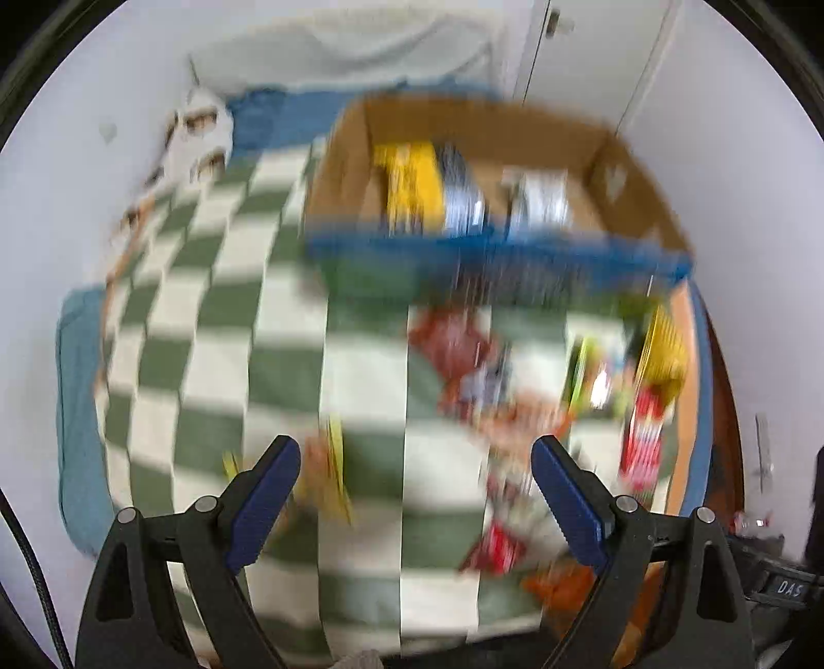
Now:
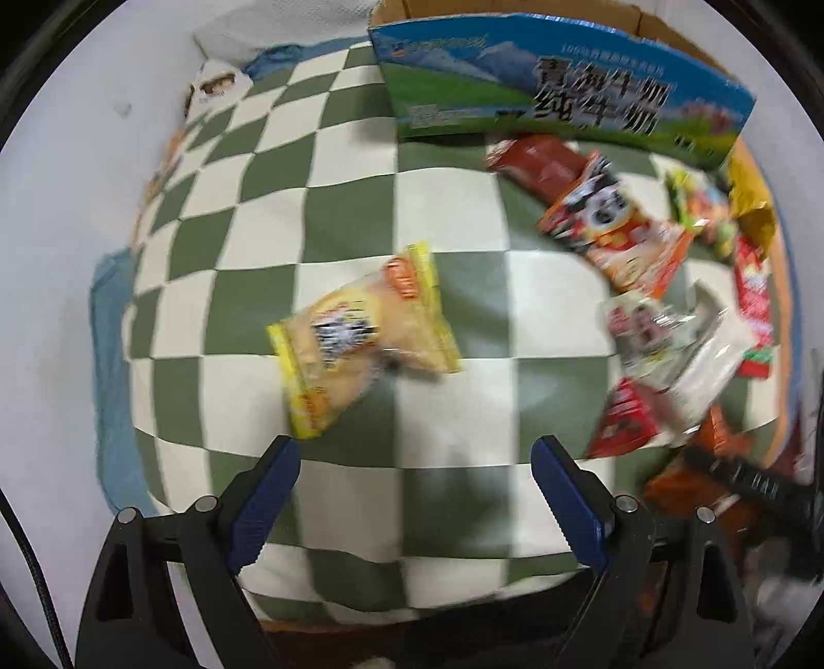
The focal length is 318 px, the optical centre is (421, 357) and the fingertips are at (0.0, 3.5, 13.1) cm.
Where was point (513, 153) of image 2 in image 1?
[428, 331]
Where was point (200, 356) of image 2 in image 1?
[171, 464]
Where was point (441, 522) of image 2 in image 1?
[349, 605]
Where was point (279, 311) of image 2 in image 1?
[231, 445]
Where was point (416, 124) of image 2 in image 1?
[348, 289]
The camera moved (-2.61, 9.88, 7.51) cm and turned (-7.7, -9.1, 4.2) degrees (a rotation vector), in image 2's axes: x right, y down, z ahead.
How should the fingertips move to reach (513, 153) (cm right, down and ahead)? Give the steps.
Same point in image 1: (428, 331)
Lens distortion: too large to triangulate
Depth ≈ 21.3 cm
Right of the camera ≈ 7.6 cm
Down from the camera ≈ -16.7 cm
From the fingertips = (right, down, depth) − fingertips = (7.6, -16.7, 21.3) − (0.0, 3.5, 13.1) = (7.6, -20.2, 8.2) cm
If I closed now, would that point be between the fingertips? no
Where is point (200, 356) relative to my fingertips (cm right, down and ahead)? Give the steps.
Same point in image 1: (171, 464)
Lens distortion: too large to triangulate
Depth ≈ 22.5 cm
Right of the camera ≈ -18.9 cm
Down from the camera ≈ -0.1 cm
From the fingertips = (right, down, depth) − fingertips = (-18.9, -0.1, 22.5) − (0.0, 3.5, 13.1) = (-18.9, -3.6, 9.4) cm
If I closed now, would that point be between the fingertips? no
